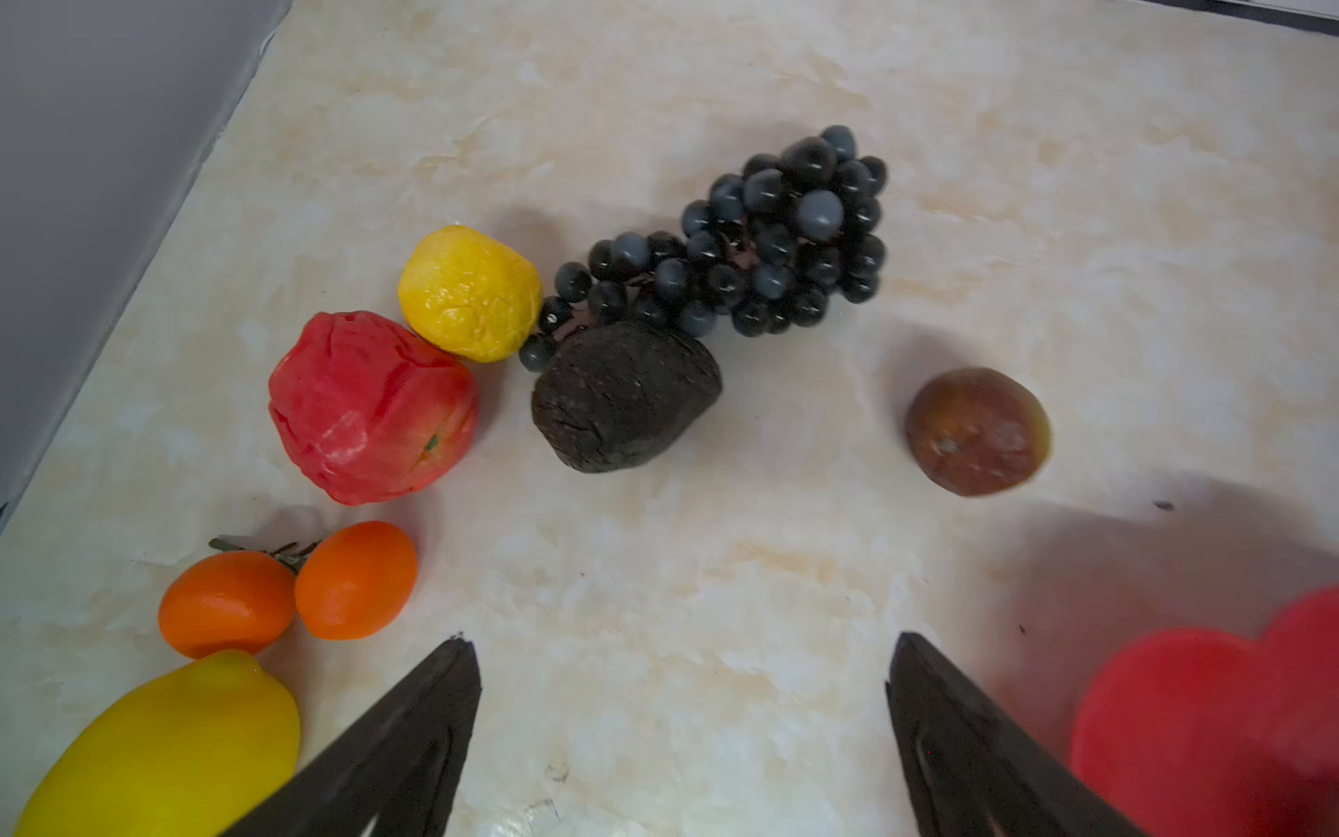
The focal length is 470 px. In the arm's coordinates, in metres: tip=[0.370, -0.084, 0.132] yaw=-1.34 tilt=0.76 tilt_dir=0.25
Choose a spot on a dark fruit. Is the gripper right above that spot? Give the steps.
Dark fruit: pixel (978, 425)
Spot straight below the gripper: (678, 603)
Offset right in the image ≈ 0.116 m
Offset up in the image ≈ 0.065 m
Image right, in the arm's axes = (cos(yaw), sin(yaw)) = (cos(-1.34), sin(-1.34)) = (0.229, -0.973)
Image up, in the arm's axes = (-sin(yaw), cos(yaw)) = (0.973, 0.229)
Move = offset right × image right + offset up × image up = 0.116 × (0.229, -0.973) + 0.065 × (0.973, 0.229) = (0.090, -0.098) m
New position = tip + move = (0.370, -0.084) + (0.090, -0.098) = (0.460, -0.182) m
Length of the move = √(0.090² + (-0.098)²) = 0.133 m
Lined up (within 0.02 m)? 0.133 ≥ 0.02, so no
